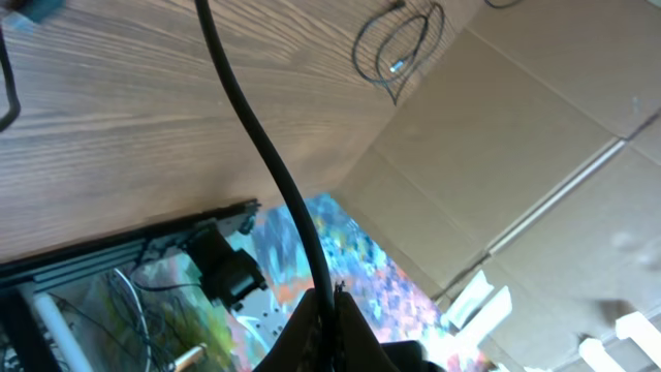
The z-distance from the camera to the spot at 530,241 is 81 cm.
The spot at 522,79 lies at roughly 78 cm from the camera.
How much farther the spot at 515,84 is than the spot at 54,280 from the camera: 38 cm.
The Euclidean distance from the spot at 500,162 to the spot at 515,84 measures 19 cm.
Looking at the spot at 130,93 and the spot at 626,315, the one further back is the spot at 626,315.
